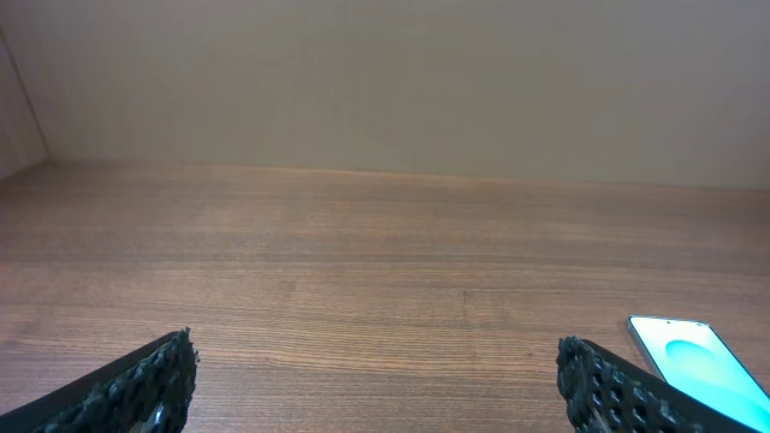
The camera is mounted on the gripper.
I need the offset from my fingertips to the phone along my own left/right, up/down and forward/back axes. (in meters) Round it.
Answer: 0.25 metres to the right, then 0.17 metres down, then 0.16 metres forward
